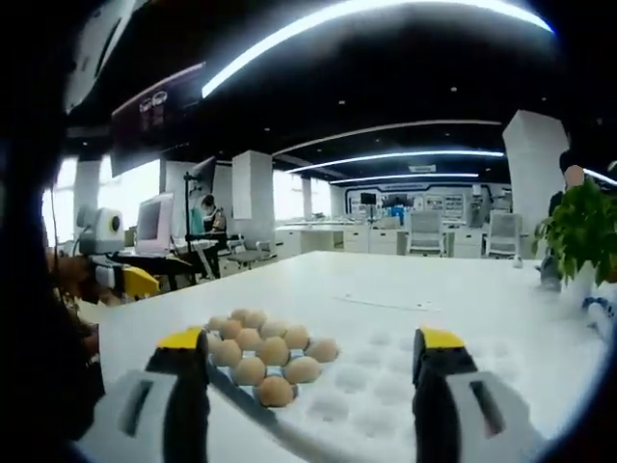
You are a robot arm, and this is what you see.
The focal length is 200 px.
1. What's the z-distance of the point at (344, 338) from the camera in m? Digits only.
0.34
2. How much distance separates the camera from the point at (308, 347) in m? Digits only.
0.27
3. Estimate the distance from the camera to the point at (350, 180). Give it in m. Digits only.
6.08
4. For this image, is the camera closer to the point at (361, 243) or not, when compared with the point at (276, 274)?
no
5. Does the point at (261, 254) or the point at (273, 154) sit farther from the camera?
point at (273, 154)
